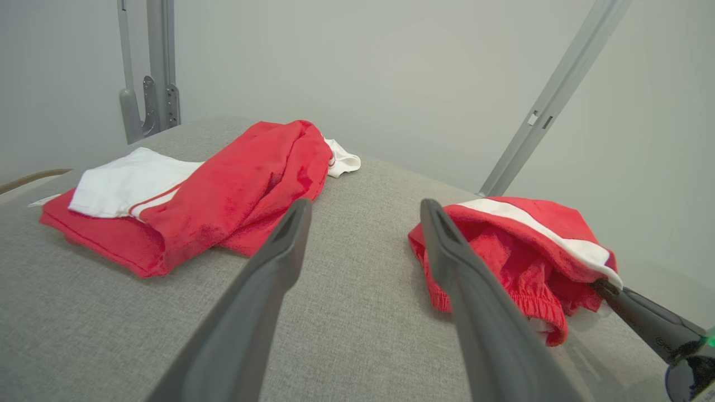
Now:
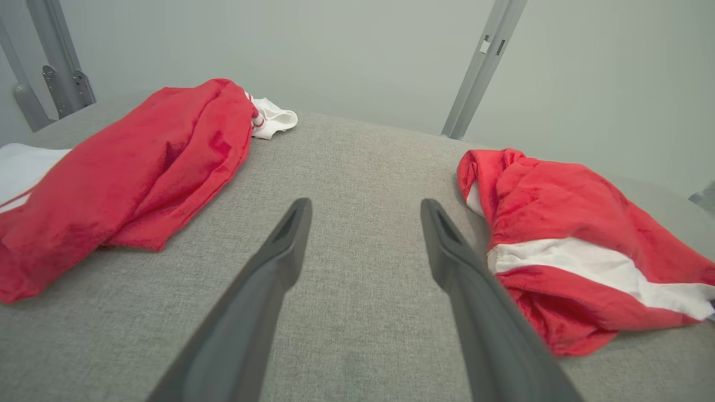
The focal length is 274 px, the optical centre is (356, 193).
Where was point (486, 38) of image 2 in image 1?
[534, 112]
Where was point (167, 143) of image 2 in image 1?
[271, 173]
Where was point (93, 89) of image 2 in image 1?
[180, 102]
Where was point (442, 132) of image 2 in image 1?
[480, 190]
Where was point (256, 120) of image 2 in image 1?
[330, 161]
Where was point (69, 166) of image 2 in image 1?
[200, 178]
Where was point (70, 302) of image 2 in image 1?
[182, 285]
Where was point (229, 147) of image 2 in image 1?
[310, 182]
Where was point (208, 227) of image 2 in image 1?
hidden
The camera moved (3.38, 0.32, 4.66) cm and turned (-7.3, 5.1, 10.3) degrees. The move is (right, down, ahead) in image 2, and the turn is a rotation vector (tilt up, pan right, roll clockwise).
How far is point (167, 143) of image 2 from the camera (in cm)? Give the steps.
Same point in image 1: (271, 173)
Lens distortion: small
With the camera's turn undone = (271, 173) rotated by (7.3, -5.1, -10.3) degrees = (237, 155)
Parallax in x = 237 - 167 = 70 px
Pixels from centre = 237 - 356 = -119 px
Depth = (focal length * move right - pixels from centre * move ahead) / parallax = (274 * 3.38 - (-119) * 4.66) / 70 = (926.12 - (-554.54)) / 70 = 1480.66 / 70 = 21.2 cm
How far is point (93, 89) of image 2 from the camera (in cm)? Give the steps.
Same point in image 1: (180, 102)
Lens distortion: too large to triangulate
Estimated depth: about 70.4 cm
